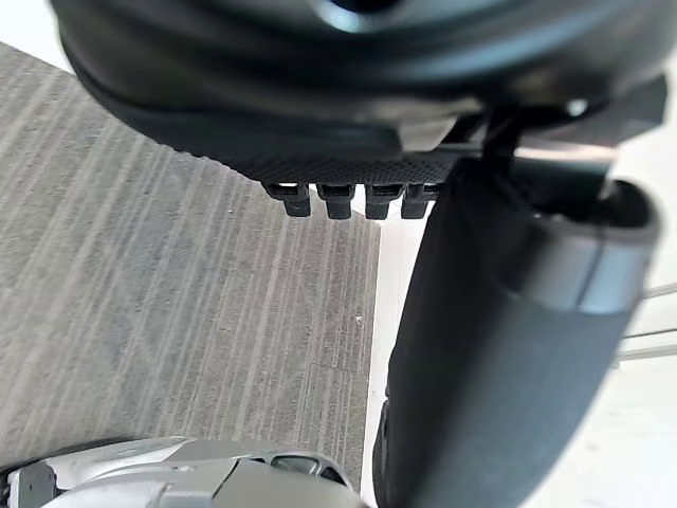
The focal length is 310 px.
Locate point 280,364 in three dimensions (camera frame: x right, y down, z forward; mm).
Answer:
(-147, 189, 633)

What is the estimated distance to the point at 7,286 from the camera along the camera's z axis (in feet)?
1.480

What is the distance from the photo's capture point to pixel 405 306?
70mm

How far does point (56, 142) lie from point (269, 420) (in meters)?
0.618

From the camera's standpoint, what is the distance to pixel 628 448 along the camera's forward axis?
0.326m

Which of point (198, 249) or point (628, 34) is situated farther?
point (198, 249)

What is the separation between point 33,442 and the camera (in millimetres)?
418

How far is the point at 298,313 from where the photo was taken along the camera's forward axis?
687 millimetres

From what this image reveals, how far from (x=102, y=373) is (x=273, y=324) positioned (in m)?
0.281

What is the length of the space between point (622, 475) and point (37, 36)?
1045mm

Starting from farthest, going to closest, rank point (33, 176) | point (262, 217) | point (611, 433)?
point (262, 217) → point (33, 176) → point (611, 433)

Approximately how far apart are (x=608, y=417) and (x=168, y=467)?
1.406ft

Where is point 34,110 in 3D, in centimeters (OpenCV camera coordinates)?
(-55.2, -27.6, 52.8)

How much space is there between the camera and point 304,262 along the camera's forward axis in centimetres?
73.2

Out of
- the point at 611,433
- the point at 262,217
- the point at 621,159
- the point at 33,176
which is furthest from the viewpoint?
the point at 262,217

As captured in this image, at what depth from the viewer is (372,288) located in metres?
0.820

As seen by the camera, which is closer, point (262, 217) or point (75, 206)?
point (75, 206)

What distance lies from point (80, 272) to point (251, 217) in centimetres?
30.9

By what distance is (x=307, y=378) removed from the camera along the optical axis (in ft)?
2.147

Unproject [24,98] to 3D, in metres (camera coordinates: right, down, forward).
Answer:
(-0.568, -0.296, 0.524)

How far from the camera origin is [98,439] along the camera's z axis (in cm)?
45.6

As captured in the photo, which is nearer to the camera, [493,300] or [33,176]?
[493,300]

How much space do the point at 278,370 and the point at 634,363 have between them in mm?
546
